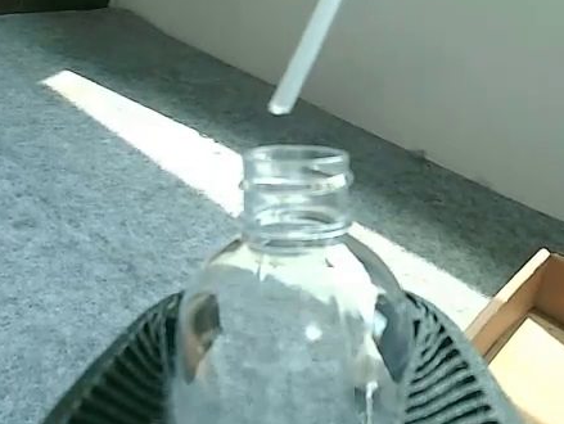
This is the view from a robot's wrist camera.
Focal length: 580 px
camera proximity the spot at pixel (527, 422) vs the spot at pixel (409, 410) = The spot at pixel (409, 410).
